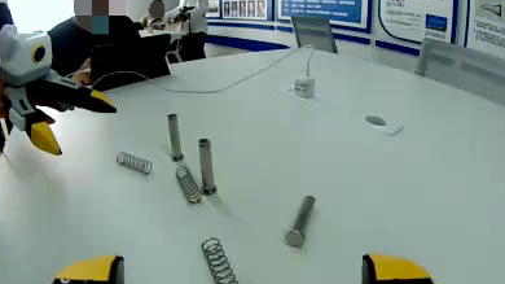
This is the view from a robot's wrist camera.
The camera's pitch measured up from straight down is 63°.
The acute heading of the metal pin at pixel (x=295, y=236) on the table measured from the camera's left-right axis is 70°.
